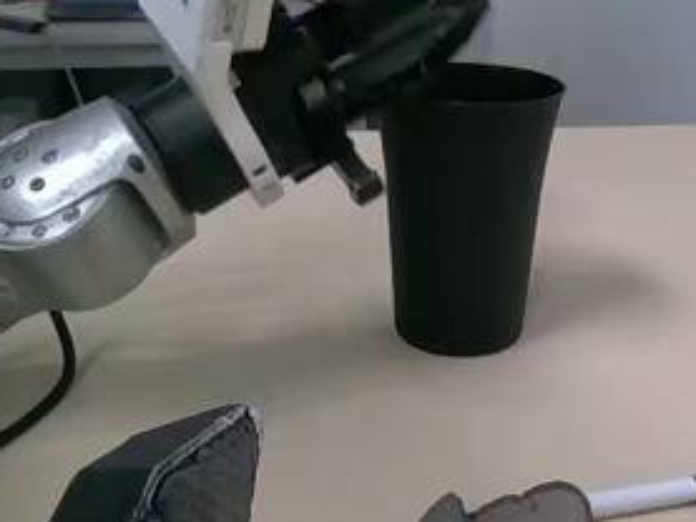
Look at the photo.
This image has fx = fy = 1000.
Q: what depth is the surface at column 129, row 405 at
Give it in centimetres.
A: Roughly 40.3 centimetres.
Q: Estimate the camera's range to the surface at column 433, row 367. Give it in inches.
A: Maybe 17.0 inches.
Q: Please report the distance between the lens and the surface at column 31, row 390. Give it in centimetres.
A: The camera is 41.6 centimetres from the surface at column 31, row 390.
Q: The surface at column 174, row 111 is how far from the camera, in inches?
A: 14.3 inches or so.
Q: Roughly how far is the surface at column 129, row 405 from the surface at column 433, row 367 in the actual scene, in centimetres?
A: About 12.8 centimetres, straight-line.
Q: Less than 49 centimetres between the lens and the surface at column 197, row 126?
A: yes
